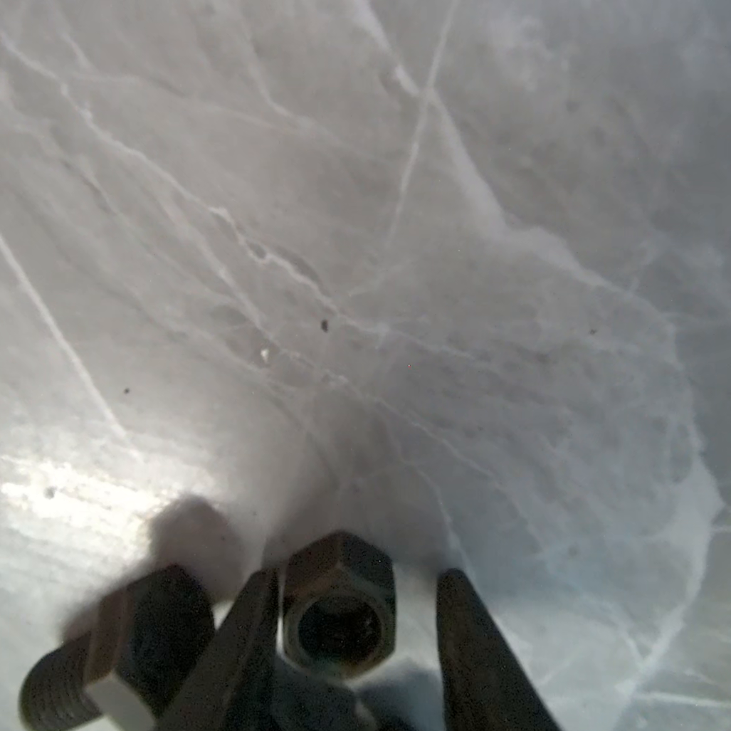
**Question:** Across, is the black nut at pixel (338, 576) bigger than 4 centimeters? Return a boolean.
**Answer:** false

**Question:** what depth is the black nut at pixel (338, 576) at
(in cm)
**Answer:** 8.4

